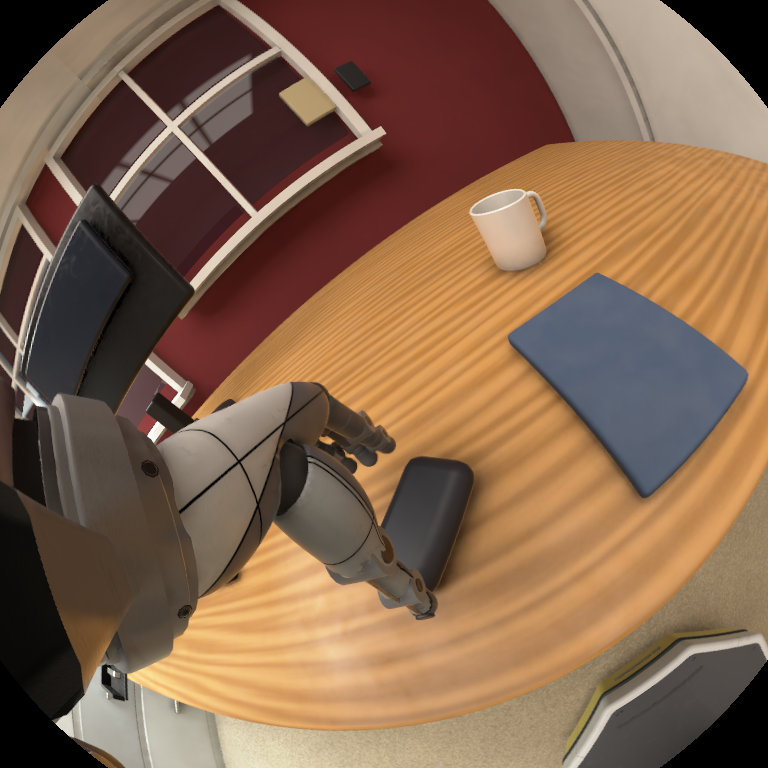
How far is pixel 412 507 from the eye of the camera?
19.3 centimetres

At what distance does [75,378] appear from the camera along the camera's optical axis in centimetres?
39.8

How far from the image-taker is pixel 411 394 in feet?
1.043

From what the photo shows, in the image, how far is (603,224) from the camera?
0.291m

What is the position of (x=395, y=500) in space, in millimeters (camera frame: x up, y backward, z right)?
(-90, -207, 9)

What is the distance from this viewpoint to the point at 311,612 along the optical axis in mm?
201

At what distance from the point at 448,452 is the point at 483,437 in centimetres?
3.4

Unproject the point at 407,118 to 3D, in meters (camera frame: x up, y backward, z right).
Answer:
(1.269, -0.940, 0.112)

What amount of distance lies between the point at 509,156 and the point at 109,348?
1.918 meters

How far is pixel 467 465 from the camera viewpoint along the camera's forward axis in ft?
0.660

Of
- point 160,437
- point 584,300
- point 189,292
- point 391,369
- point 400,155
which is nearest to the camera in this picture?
point 584,300

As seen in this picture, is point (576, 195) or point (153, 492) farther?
point (576, 195)

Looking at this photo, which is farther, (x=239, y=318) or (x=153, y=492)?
(x=239, y=318)

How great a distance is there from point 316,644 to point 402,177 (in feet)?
5.074

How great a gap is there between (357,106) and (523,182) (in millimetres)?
933

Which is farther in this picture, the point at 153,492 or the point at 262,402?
the point at 262,402

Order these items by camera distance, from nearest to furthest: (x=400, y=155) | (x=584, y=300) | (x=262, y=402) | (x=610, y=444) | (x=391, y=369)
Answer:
(x=262, y=402)
(x=610, y=444)
(x=584, y=300)
(x=391, y=369)
(x=400, y=155)

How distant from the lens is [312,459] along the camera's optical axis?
0.085 m

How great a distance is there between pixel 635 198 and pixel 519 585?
58.1cm

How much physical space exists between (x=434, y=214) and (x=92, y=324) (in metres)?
0.949

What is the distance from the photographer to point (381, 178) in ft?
3.596

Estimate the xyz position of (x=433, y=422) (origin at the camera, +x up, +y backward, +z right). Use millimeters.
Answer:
(-38, -274, 48)

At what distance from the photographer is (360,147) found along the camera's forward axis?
0.846 meters
